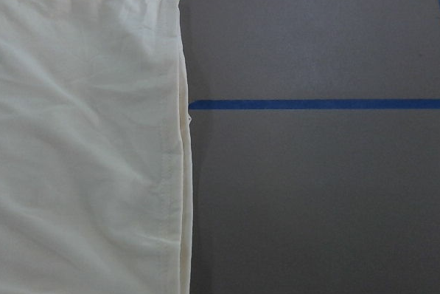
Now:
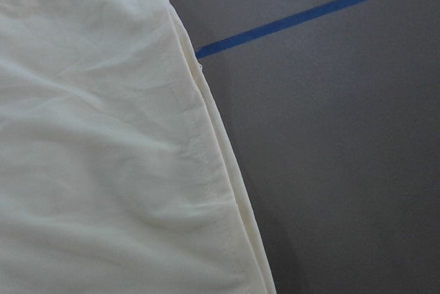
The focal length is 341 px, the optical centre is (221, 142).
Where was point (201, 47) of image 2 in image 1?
[196, 100]
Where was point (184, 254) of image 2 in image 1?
[127, 273]
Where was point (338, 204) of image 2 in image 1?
[259, 270]
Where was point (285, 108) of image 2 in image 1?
[245, 178]
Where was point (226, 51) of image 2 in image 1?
[215, 111]
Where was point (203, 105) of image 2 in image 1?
[180, 154]
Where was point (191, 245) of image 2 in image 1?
[135, 267]
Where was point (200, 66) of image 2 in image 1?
[190, 118]
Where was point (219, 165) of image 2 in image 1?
[177, 209]
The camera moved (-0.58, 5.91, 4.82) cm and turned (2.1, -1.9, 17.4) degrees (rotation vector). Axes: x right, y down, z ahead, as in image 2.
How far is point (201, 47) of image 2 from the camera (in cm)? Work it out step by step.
In image 1: (196, 100)
Lens distortion: small
Without the rotation = (196, 100) rotated by (-2.1, 1.9, -17.4) degrees = (198, 120)
Parallax in y = 120 - 47 = 73 px
Pixels from centre = 120 - 142 = -22 px
Depth = (focal length * move down - pixels from centre * move ahead) / parallax = (341 * 5.91 - (-22) * 4.82) / 73 = (2015.31 - (-106.04)) / 73 = 2121.35 / 73 = 29.1 cm
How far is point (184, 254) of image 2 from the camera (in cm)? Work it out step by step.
In image 1: (127, 273)
Lens distortion: small
Without the rotation = (127, 273) rotated by (-2.1, 1.9, -17.4) degrees = (183, 307)
Parallax in y = 307 - 254 = 53 px
Pixels from centre = 307 - 142 = 165 px
Depth = (focal length * move down - pixels from centre * move ahead) / parallax = (341 * 5.91 - 165 * 4.82) / 53 = (2015.31 - 795.3) / 53 = 1220.01 / 53 = 23.0 cm
